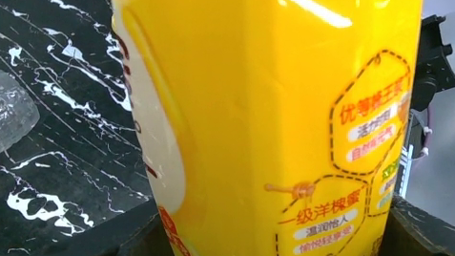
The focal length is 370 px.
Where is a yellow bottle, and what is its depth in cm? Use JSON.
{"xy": [267, 18], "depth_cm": 5.4}
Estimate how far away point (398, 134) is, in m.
0.079
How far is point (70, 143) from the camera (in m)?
0.338
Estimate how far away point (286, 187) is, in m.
0.068
